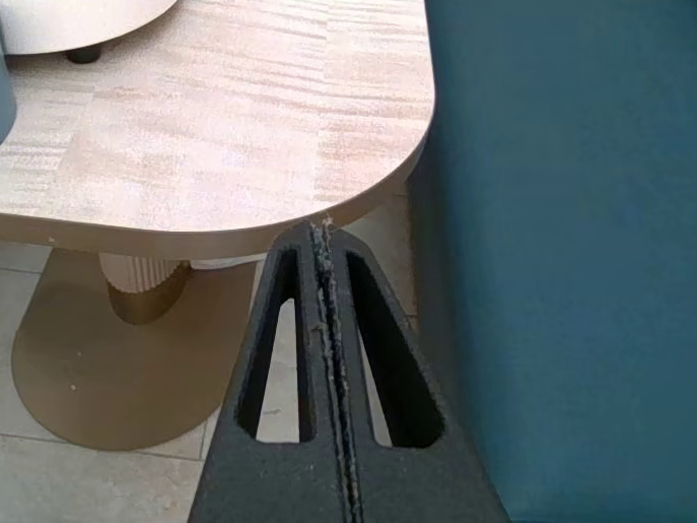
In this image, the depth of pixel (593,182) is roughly 901 mm.
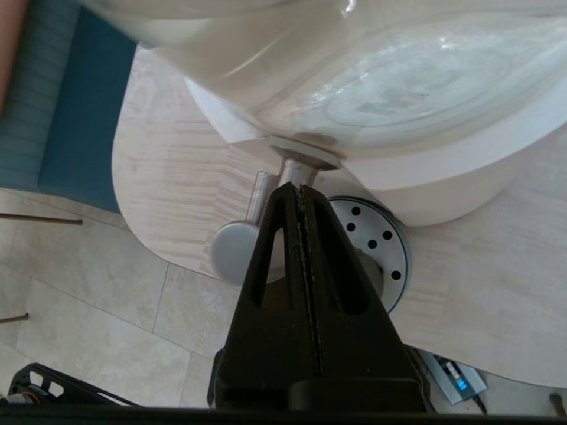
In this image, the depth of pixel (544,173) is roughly 334 mm.
